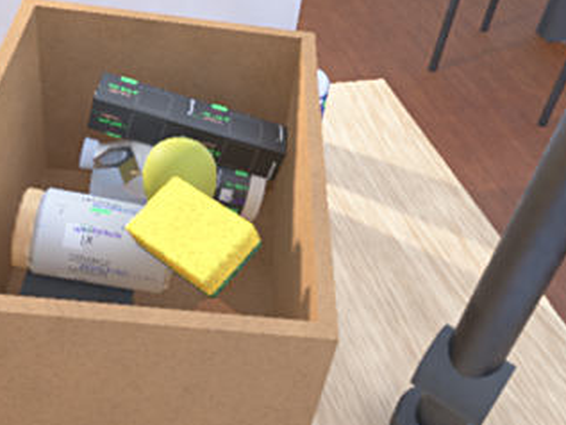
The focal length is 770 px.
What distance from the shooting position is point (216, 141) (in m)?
0.758

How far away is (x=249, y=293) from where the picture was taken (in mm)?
827

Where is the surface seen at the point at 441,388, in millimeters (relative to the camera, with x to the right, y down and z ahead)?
(131, 145, 644)

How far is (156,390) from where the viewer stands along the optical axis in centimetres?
56.3

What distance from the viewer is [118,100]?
0.736m

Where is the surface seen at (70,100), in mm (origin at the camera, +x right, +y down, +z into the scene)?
(-236, -124, 854)

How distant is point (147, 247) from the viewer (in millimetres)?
626

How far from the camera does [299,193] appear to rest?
0.704 metres

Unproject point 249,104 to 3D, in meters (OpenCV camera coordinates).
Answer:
(-0.038, -0.121, 0.860)

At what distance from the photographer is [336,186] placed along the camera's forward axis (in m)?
0.980

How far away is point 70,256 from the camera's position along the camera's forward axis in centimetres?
67.3

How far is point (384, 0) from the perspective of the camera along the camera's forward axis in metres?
2.744
